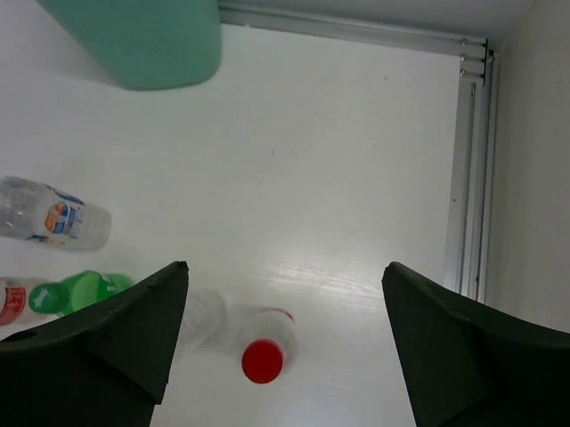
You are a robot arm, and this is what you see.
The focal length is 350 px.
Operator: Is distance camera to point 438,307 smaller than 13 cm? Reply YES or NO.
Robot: YES
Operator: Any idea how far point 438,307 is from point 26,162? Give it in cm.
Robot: 64.3 cm
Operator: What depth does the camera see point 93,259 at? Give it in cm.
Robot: 50.7 cm
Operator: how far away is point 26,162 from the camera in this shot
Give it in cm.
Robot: 53.8 cm
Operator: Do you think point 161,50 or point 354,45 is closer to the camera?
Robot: Point 161,50
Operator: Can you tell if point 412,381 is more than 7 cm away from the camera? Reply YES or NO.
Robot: YES
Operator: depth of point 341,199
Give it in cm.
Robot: 51.7 cm
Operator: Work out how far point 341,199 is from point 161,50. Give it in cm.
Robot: 32.0 cm
